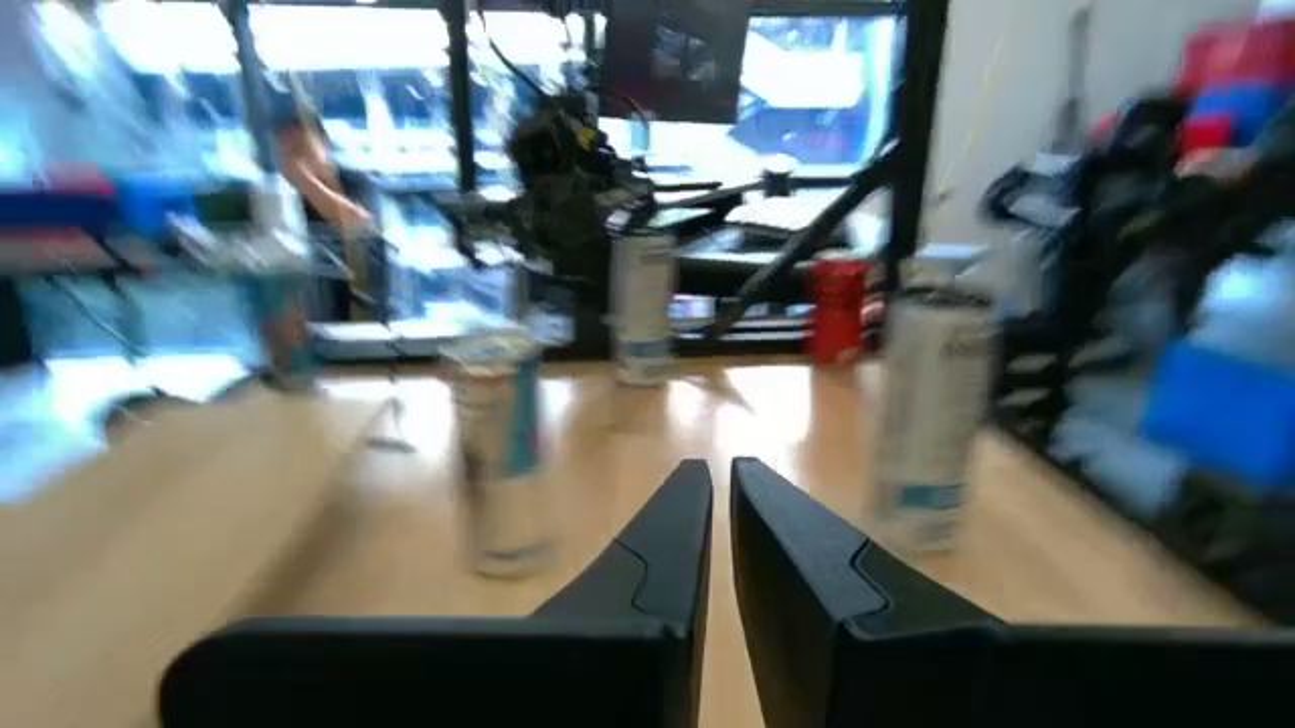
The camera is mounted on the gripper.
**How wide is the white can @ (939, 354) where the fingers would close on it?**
Around 2.0 inches

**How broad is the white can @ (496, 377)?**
Around 1.6 inches

